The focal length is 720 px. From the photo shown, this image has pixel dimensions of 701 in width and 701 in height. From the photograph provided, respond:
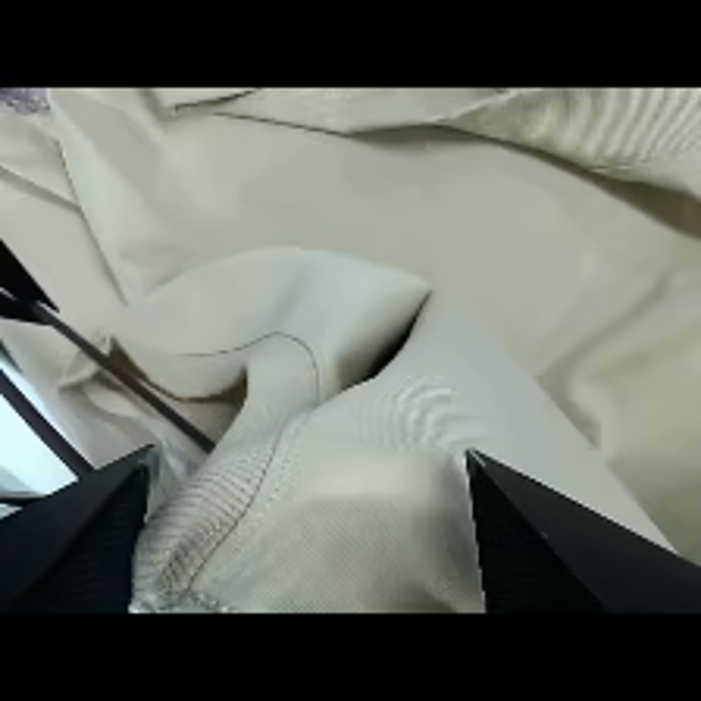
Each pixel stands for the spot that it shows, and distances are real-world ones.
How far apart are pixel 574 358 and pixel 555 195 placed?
0.096 meters

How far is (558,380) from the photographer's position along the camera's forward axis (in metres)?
0.417

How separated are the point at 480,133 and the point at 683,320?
6.17 inches

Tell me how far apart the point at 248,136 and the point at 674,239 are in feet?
0.849

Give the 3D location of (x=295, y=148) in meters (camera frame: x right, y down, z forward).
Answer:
(-0.005, -0.150, 0.448)

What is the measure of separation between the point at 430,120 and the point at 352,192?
0.061 m

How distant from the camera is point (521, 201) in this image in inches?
16.67

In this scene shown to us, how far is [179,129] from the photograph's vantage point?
46.2 cm

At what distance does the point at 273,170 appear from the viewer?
451mm

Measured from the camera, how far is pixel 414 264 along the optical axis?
436mm

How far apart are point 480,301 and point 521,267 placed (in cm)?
3.1

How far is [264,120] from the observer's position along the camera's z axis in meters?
0.451

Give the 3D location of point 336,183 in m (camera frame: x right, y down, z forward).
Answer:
(0.020, -0.128, 0.446)

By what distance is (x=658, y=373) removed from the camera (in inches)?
15.90

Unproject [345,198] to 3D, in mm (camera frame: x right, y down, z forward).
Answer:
(26, -118, 445)

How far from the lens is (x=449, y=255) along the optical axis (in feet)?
1.419

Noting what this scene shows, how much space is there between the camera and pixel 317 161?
0.446m

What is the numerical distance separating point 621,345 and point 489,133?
0.145 metres
